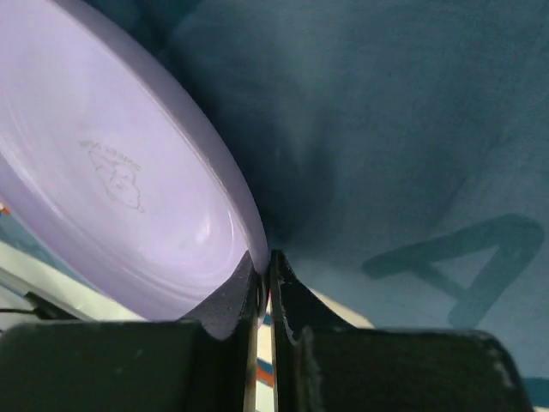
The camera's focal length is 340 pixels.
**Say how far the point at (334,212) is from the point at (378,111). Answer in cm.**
4.2 cm.

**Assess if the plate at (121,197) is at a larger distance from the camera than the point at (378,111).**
Yes.

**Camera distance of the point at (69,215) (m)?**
0.221 m.

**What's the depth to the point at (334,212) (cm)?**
12.1 cm.

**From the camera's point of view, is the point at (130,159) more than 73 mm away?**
Yes.

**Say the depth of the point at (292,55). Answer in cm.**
9.1 cm.

